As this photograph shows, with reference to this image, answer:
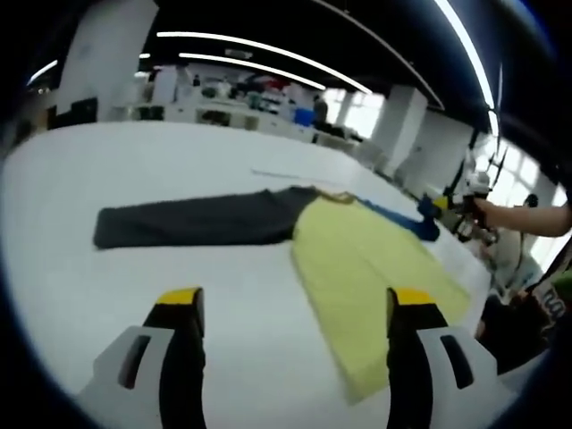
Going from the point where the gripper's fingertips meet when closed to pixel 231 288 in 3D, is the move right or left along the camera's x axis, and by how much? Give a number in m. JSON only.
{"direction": "left", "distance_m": 0.062}

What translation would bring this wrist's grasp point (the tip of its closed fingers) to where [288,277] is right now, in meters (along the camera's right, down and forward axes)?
(-0.004, 0.030, 0.095)

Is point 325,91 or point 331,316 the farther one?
point 325,91

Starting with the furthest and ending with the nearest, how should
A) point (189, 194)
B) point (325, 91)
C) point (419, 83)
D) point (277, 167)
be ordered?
point (325, 91) → point (419, 83) → point (277, 167) → point (189, 194)

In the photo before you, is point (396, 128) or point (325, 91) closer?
point (396, 128)

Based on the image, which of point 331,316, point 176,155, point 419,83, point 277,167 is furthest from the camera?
point 419,83

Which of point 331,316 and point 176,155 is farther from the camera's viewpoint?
point 176,155

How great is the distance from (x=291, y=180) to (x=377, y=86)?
5363 millimetres

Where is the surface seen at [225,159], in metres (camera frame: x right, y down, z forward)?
(-0.188, -0.141, 0.489)

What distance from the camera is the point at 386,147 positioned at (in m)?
3.70

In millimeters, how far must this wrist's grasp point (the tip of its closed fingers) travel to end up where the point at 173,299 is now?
77

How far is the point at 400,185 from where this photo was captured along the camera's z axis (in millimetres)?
3451

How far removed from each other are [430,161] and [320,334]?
487.6 centimetres

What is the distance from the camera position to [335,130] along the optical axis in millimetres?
2681

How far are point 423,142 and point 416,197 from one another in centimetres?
139.8

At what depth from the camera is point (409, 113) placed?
3.14 m

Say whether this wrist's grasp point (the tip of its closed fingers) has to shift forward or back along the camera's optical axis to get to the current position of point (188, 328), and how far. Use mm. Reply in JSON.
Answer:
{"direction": "back", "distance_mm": 60}

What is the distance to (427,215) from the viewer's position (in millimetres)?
446

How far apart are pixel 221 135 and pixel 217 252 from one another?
662 mm

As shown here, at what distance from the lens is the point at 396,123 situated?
340.9cm

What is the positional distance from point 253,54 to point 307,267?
647.2cm

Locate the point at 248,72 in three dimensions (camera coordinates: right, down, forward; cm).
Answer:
(-141.3, -434.2, 472.7)

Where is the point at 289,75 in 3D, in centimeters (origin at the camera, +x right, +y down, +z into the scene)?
(-14.7, -436.6, 502.8)

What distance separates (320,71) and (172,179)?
6.53m

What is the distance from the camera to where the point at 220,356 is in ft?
0.38

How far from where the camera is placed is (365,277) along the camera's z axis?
0.827 feet

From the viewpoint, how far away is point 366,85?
14.219 ft
